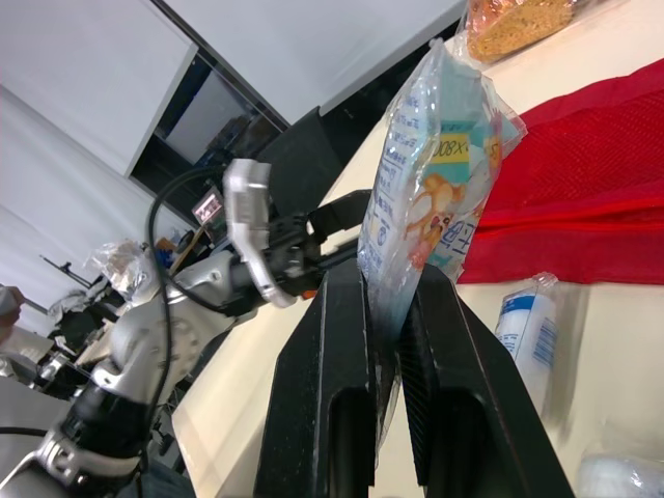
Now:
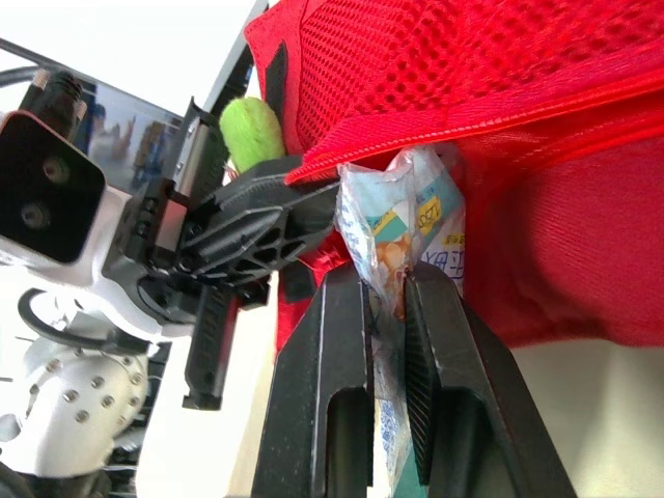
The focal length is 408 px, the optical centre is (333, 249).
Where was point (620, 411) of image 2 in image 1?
out of view
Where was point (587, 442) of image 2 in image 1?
out of view
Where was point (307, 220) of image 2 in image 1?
moved
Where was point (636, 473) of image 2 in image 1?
out of view
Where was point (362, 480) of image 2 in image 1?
on the gripper
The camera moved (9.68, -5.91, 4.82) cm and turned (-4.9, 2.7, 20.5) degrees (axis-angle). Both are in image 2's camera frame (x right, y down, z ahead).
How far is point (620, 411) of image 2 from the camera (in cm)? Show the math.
Match in image 1: out of view, so can't triangulate
Depth by eye: about 9.2 cm
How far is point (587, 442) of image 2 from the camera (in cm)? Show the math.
Match in image 1: out of view, so can't triangulate
Depth by eye: about 9.7 cm
